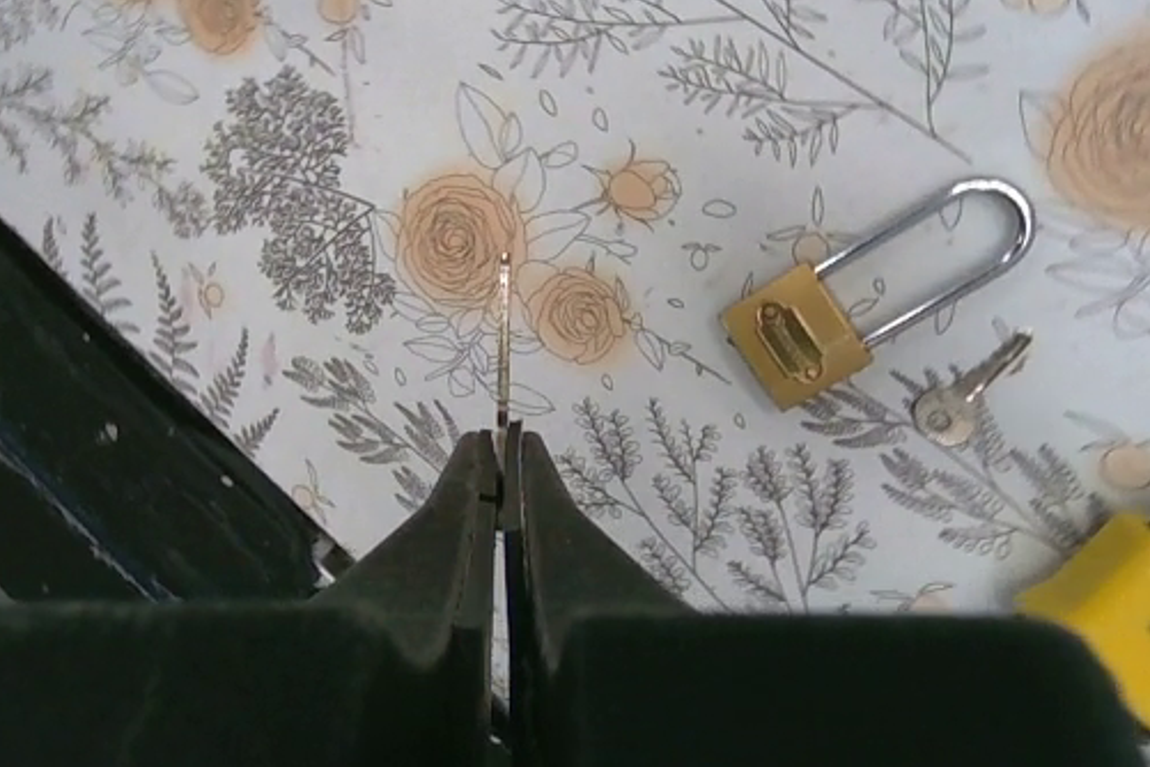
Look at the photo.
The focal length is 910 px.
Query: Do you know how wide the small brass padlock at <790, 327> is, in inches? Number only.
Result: 0.9
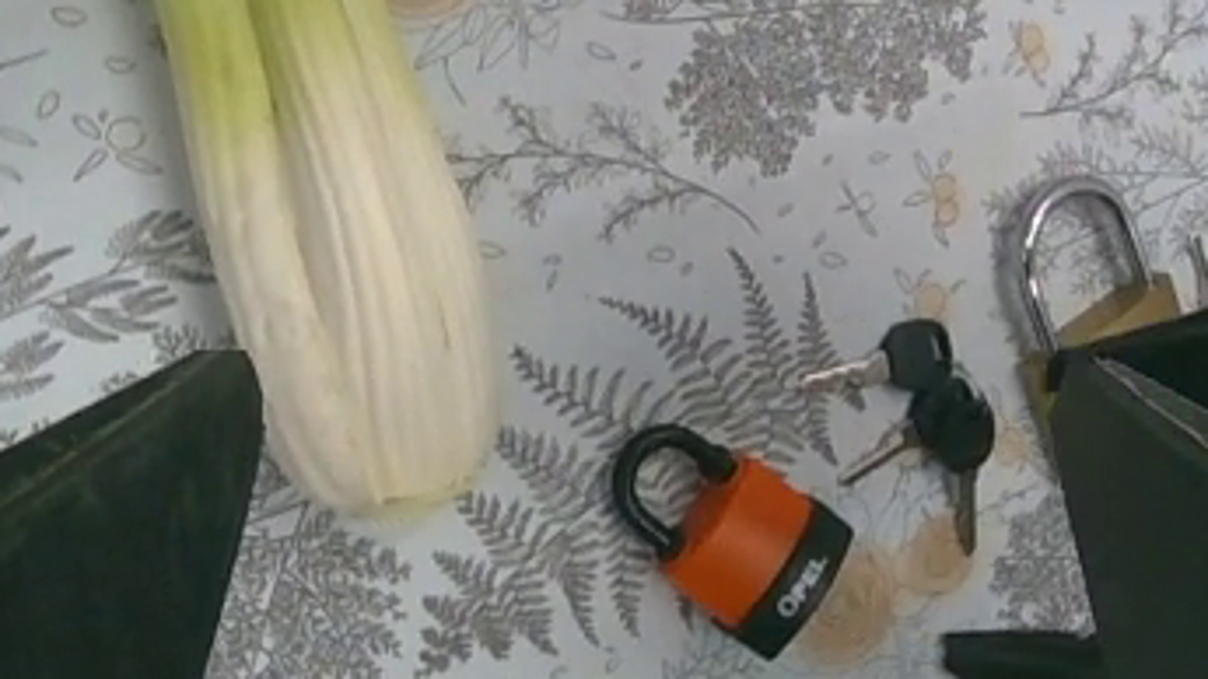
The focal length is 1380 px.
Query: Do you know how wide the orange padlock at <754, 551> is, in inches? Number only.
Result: 1.6
